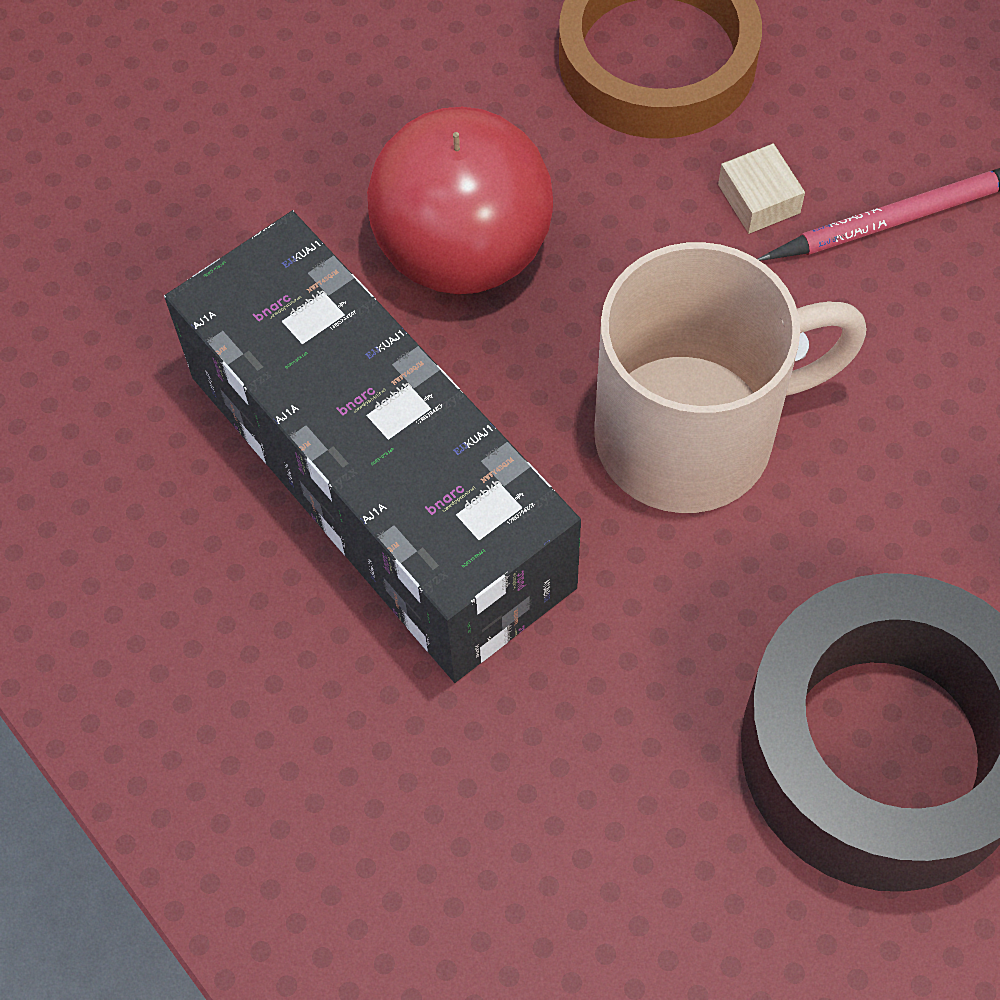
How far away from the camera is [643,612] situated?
757 mm

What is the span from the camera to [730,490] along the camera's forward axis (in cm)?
76.6

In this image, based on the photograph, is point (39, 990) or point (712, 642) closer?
point (712, 642)

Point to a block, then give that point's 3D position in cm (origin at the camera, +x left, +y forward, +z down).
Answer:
[761, 188], at (-12.1, 82.8, -14.4)

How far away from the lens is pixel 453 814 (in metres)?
0.72

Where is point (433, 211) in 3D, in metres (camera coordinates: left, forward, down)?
(0.028, 0.765, -0.123)

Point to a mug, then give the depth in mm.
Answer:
[703,356], 803 mm

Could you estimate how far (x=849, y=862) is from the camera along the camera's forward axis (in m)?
0.68

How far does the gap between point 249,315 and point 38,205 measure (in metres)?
0.17

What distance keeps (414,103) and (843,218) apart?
0.704 ft

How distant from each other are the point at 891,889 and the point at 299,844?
234 millimetres

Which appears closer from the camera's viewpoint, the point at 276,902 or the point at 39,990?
the point at 276,902

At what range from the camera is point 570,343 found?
0.81 metres

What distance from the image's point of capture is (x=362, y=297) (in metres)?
0.74

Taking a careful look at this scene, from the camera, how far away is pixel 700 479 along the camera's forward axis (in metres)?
0.75

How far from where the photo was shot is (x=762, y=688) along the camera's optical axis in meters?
0.69

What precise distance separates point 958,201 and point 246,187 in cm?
33.5

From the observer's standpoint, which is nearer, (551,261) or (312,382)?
(312,382)

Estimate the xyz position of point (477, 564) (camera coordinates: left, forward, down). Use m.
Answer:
(0.009, 0.690, 0.025)
